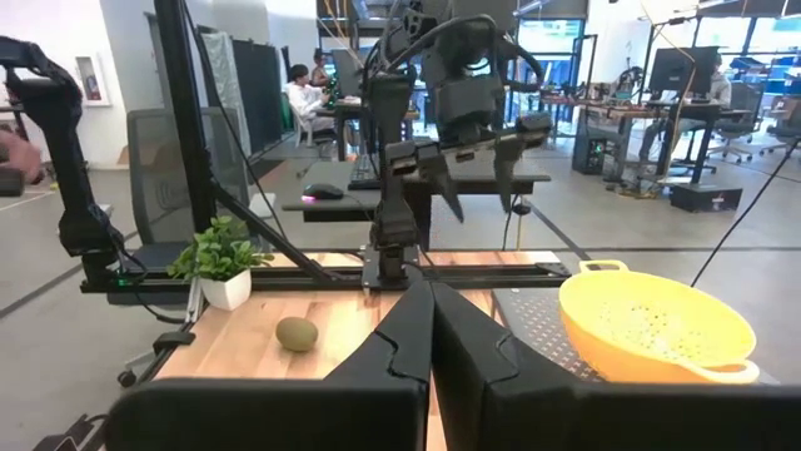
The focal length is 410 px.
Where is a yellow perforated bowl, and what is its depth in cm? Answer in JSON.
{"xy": [655, 332], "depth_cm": 41.5}
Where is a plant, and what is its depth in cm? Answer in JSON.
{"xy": [220, 254], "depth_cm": 73.5}
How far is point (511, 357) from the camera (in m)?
0.07
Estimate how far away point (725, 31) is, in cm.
483.3
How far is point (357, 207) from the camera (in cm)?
118.9
